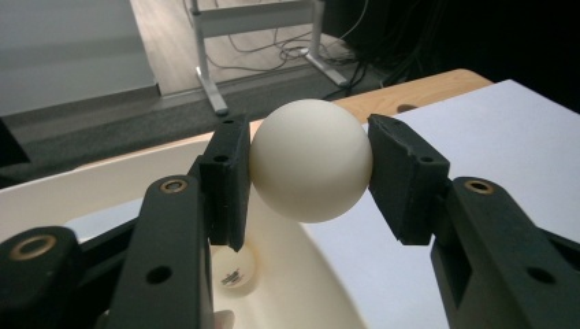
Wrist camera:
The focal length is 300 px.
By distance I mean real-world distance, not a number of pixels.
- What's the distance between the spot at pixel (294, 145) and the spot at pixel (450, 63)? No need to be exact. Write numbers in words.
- one hundred seventy centimetres
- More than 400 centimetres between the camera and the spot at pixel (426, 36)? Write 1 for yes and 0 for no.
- 0
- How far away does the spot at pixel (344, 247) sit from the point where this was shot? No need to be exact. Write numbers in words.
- thirty-one centimetres
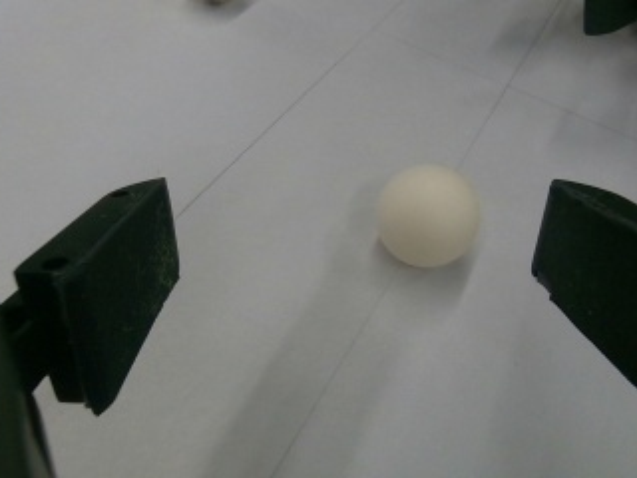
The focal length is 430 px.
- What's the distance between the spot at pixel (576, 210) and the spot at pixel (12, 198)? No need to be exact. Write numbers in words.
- twenty-one centimetres
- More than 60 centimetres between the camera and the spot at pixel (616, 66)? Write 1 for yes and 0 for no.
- 0
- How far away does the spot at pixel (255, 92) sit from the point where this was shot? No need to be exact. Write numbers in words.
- twenty-three centimetres
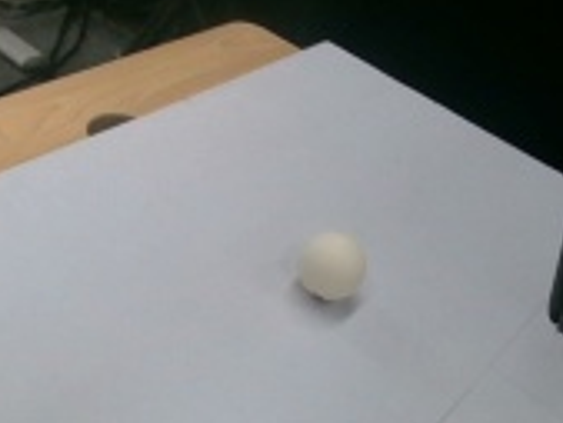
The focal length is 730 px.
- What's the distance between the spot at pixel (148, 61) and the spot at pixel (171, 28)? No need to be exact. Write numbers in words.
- one hundred ten centimetres
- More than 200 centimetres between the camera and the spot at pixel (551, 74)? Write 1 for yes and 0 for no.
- 0
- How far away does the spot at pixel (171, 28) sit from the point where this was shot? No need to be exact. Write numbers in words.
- one hundred seventy-one centimetres
